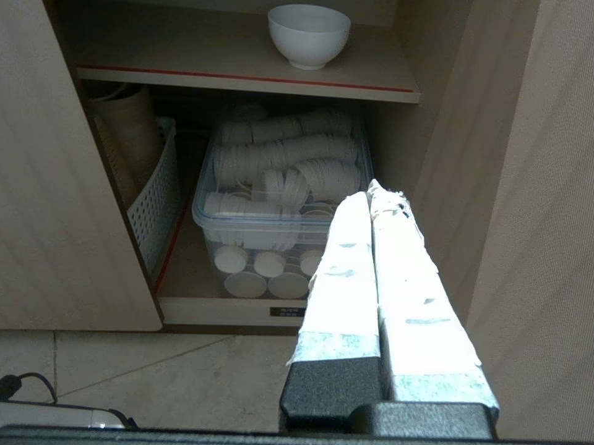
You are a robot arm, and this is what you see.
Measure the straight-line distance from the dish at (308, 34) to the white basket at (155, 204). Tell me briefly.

Approximately 43.9 cm.

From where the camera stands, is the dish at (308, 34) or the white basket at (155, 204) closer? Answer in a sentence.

That's the dish.

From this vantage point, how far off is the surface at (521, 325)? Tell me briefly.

Approximately 31.0 cm.

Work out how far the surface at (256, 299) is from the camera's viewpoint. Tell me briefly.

About 79.2 cm from the camera.

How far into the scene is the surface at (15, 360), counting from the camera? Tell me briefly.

Maybe 78.4 cm.

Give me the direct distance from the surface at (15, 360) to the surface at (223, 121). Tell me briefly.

Somewhere around 58.8 cm.

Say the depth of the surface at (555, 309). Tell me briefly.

27.0 cm from the camera.

